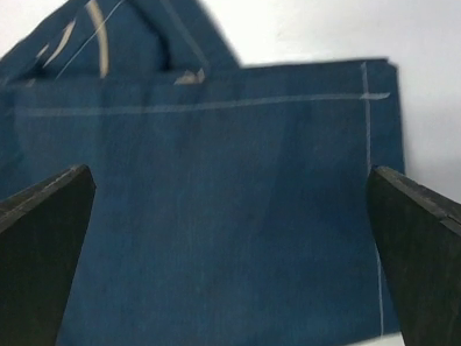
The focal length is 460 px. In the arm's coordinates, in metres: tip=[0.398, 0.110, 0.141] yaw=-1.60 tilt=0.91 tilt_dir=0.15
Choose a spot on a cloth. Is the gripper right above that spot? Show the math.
Cloth: pixel (228, 255)
Where the gripper would land: (278, 152)
Gap right in the picture ≈ -0.029 m
Gap up in the picture ≈ -0.061 m
Picture right, in the arm's axes = (cos(yaw), sin(yaw)) = (cos(-1.60), sin(-1.60)) = (-0.029, -1.000)
Picture up, in the arm's axes = (-sin(yaw), cos(yaw)) = (1.000, -0.029)
Move = gap right × picture right + gap up × picture up = -0.029 × (-0.029, -1.000) + (-0.061) × (1.000, -0.029) = (-0.060, 0.031) m
Goal = tip + move = (0.398, 0.110) + (-0.060, 0.031) = (0.338, 0.141) m
Distance to move = √((-0.060)² + 0.031²) = 0.068 m
Lined up (within 0.02 m)? 0.068 ≥ 0.02, so no
